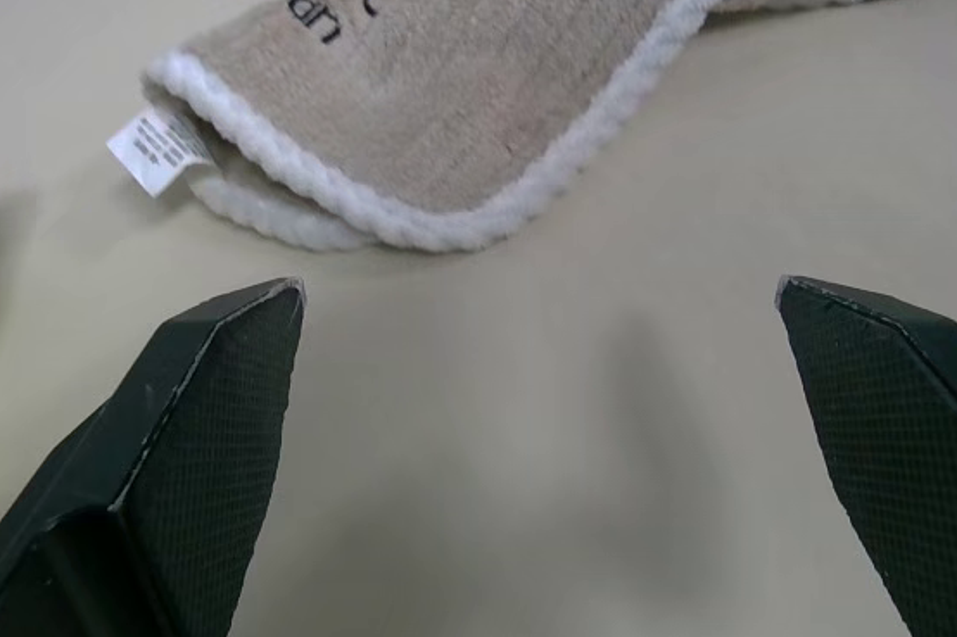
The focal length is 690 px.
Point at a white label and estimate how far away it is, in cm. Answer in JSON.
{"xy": [159, 145], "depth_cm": 18.6}
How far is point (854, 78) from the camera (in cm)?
17.5
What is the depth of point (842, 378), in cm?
8.5
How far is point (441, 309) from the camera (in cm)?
15.9
